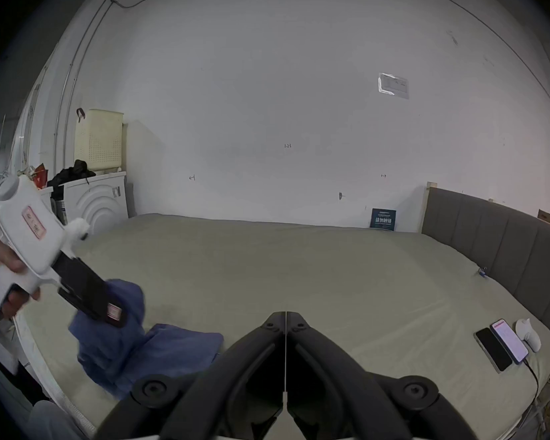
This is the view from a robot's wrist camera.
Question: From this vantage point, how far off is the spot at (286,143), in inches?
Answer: about 42.3 inches

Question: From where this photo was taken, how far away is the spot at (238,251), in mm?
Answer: about 713 millimeters

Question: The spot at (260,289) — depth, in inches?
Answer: about 19.1 inches

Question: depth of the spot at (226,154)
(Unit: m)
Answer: about 1.137 meters

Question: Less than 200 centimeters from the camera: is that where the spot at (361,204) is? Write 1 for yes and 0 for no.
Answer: 1

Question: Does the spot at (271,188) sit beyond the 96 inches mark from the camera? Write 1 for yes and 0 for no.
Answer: 0

